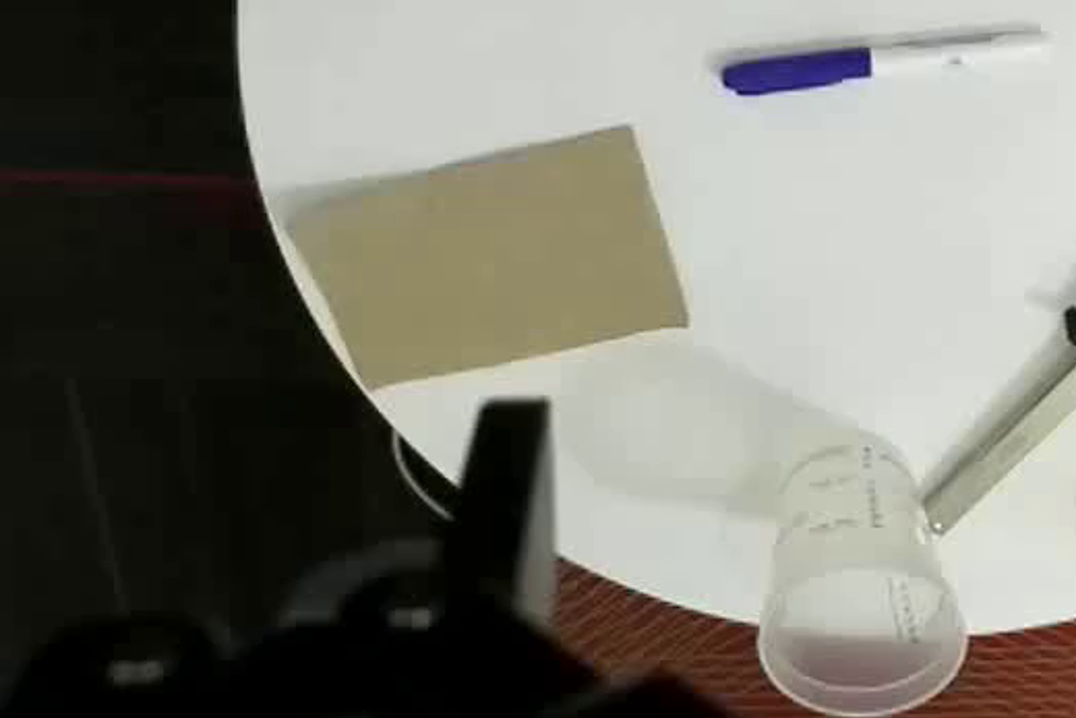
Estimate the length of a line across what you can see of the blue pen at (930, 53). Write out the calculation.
Physical size ≈ 13.7 cm
Edges: (723, 81), (1045, 39)
Size in pixels = √((1045 - 723)² + (81 - 39)²) = 325 px
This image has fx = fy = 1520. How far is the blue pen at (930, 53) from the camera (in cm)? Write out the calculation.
Distance from the camera = focal length · physical size / size in pixels = 1520 · 13.7 / 325 = 64.1 cm
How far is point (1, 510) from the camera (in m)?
1.653
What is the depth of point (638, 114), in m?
0.664
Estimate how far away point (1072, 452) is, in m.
0.757
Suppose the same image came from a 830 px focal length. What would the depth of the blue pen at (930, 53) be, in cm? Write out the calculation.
Distance from the camera = focal length · physical size / size in pixels = 830 · 13.7 / 325 = 35.0 cm
